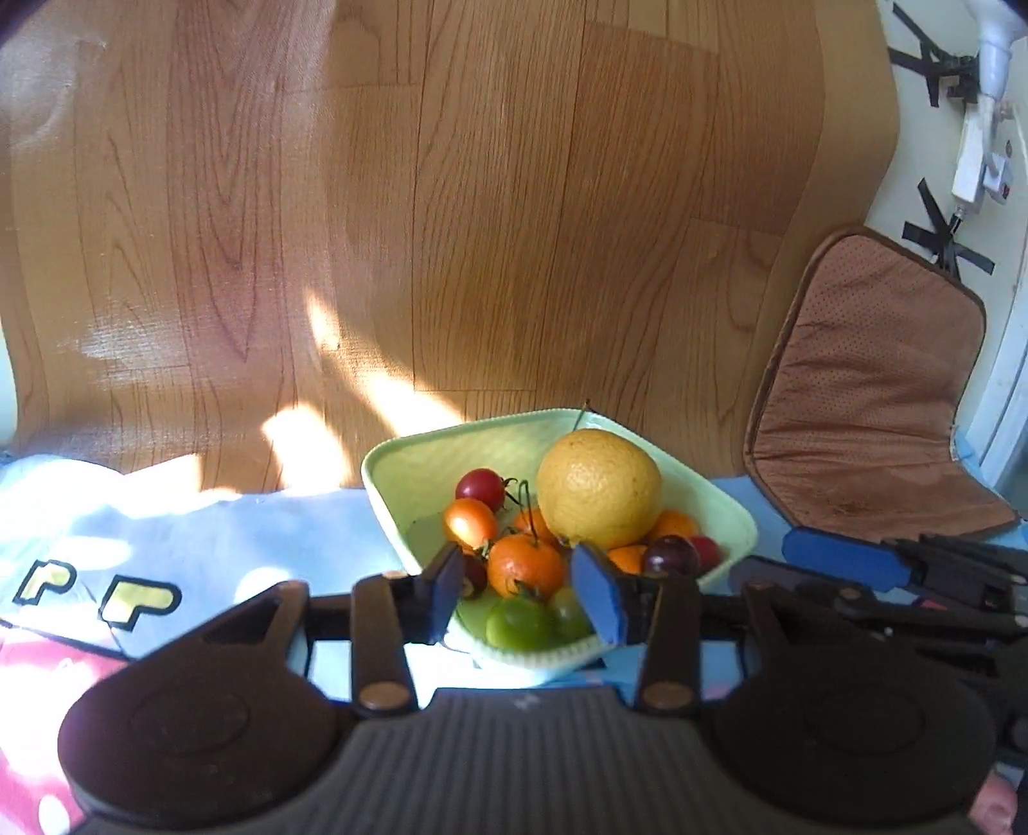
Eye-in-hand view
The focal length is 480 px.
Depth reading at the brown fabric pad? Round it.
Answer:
Approx. 14 inches
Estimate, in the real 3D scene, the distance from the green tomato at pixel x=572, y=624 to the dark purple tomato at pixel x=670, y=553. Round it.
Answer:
Approx. 2 inches
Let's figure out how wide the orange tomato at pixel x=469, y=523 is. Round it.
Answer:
Approx. 1 inch
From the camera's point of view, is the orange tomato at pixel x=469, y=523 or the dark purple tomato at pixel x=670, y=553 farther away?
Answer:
The orange tomato
